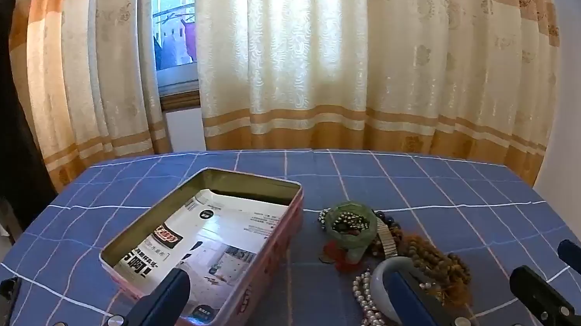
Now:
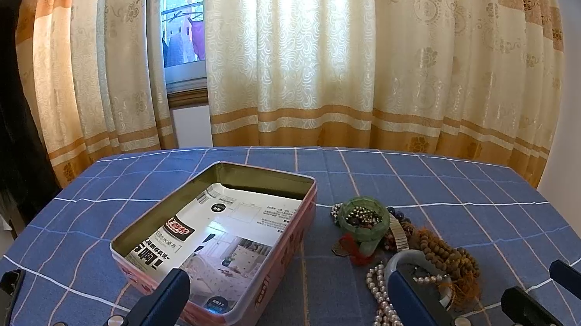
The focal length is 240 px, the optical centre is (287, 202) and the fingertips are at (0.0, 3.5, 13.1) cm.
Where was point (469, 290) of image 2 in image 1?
[459, 297]
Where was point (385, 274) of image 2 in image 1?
[371, 282]
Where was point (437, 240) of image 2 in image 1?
[427, 245]
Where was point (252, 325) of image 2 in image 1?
out of view
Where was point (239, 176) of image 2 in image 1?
[226, 182]
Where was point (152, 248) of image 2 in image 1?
[141, 257]
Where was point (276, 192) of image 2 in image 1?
[264, 197]
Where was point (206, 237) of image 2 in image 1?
[194, 245]
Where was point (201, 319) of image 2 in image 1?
out of view
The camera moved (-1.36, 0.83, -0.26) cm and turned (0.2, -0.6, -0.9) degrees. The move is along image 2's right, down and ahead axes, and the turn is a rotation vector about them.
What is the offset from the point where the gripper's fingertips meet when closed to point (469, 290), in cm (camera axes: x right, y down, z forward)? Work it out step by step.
Same point in image 1: (459, 297)
Lens distortion: too large to triangulate
Estimated depth ≈ 17.4 cm
Right of the camera ≈ 17.9 cm
Down from the camera ≈ 8.7 cm
Offset = (right, down, depth) - fingertips = (17.9, 8.7, 17.4) - (0.0, 3.5, 13.1) = (17.9, 5.2, 4.3) cm
Between the fingers? no
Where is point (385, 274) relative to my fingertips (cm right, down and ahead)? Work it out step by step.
Same point in image 1: (371, 282)
Lens distortion: too large to triangulate
Estimated depth ≈ 19.9 cm
Right of the camera ≈ 8.9 cm
Down from the camera ≈ 6.6 cm
Offset = (right, down, depth) - fingertips = (8.9, 6.6, 19.9) - (0.0, 3.5, 13.1) = (8.9, 3.1, 6.8) cm
Between the fingers? no
